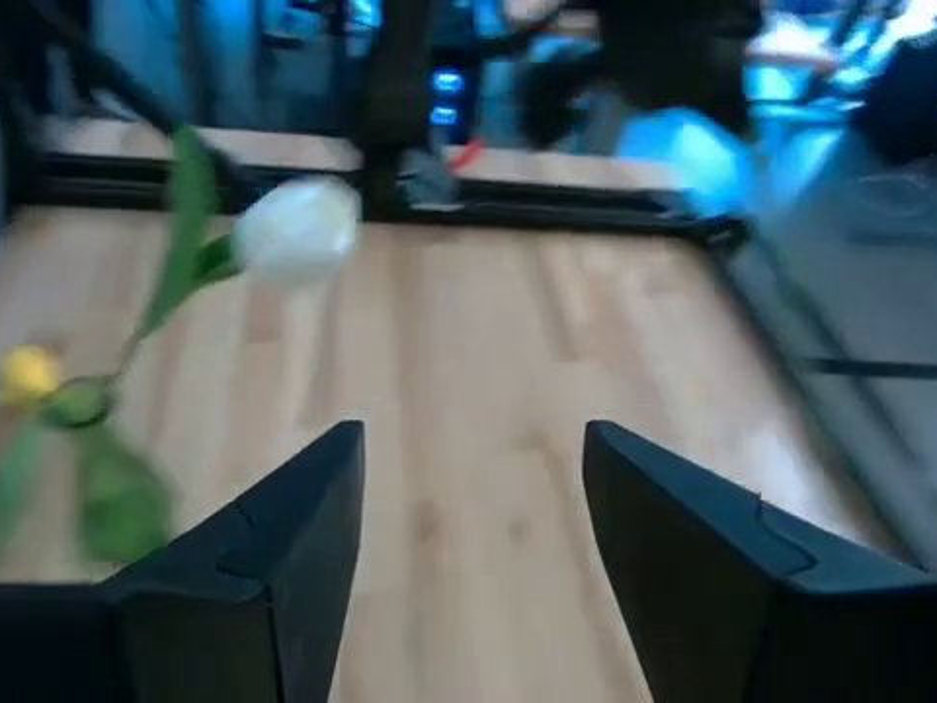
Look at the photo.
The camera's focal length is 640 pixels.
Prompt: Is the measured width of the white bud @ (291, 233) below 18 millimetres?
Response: No

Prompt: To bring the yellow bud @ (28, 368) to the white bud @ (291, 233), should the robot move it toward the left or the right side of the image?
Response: right

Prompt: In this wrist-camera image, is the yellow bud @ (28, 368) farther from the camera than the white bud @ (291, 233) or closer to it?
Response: farther

